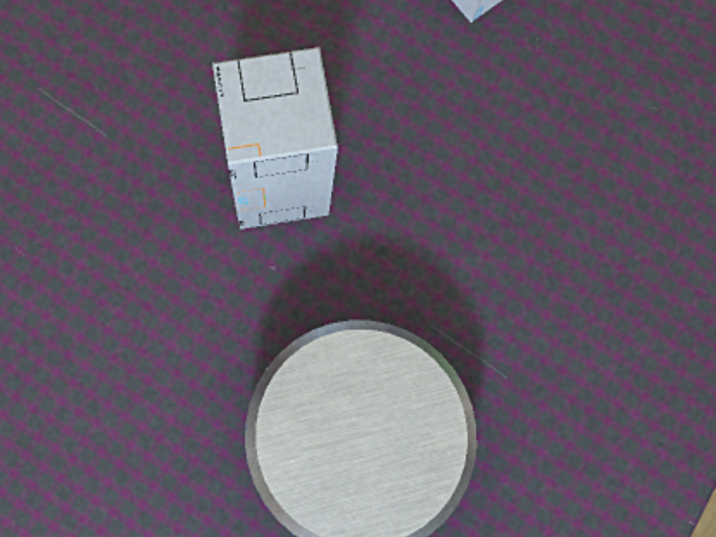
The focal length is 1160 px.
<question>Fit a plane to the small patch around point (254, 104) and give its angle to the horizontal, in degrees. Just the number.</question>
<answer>0</answer>
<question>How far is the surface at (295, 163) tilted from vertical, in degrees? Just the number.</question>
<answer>0</answer>
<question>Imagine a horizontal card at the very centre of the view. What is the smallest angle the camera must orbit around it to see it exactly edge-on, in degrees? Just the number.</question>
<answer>78</answer>
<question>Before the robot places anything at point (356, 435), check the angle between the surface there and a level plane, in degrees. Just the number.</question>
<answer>0</answer>
